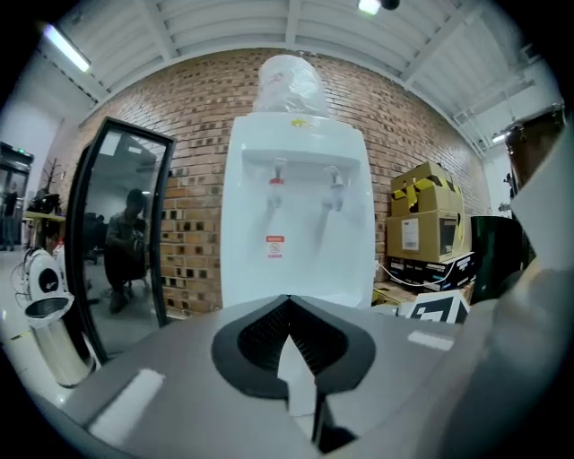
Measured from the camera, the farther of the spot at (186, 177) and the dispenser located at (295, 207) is the spot at (186, 177).
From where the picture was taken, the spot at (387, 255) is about 26.7 inches away.
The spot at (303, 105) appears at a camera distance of 11.3 inches.
